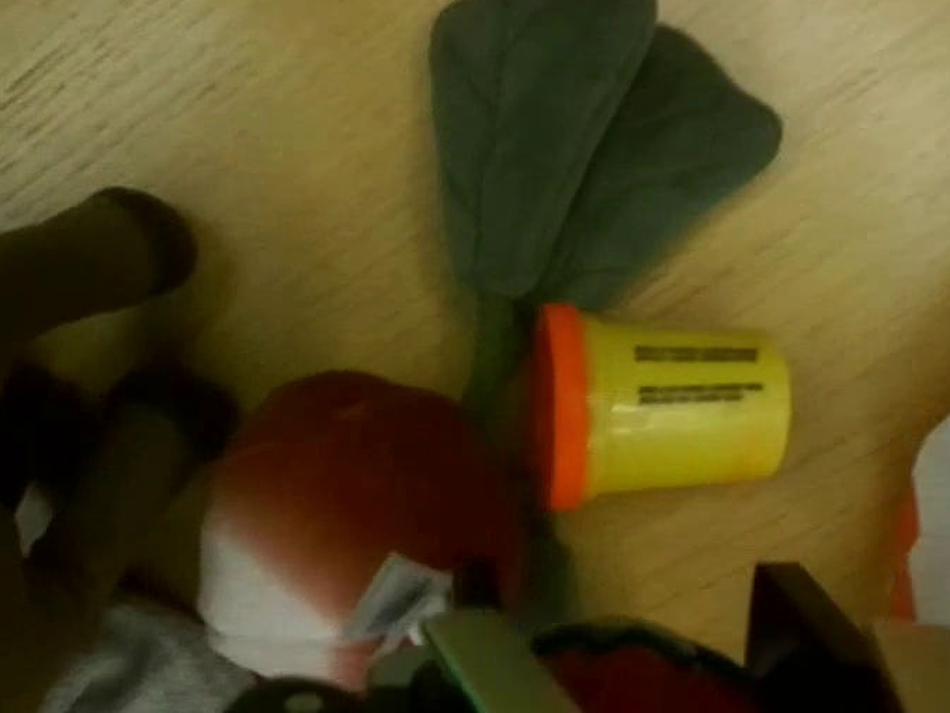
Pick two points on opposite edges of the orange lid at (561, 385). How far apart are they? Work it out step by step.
Real size ≈ 4.8 cm
Edges: (561, 304), (561, 509)
Size in the image = 509 − 304 = 205 px
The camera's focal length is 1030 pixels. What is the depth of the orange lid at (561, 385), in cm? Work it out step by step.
Depth = focal length × real size ÷ size in the image = 1030 × 4.8 ÷ 205 = 24.1 cm
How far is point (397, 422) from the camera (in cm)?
23.5
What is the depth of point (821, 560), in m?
0.280
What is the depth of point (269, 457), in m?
0.233
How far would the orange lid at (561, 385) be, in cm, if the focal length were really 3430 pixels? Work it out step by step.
Depth = focal length × real size ÷ size in the image = 3430 × 4.8 ÷ 205 = 80.3 cm
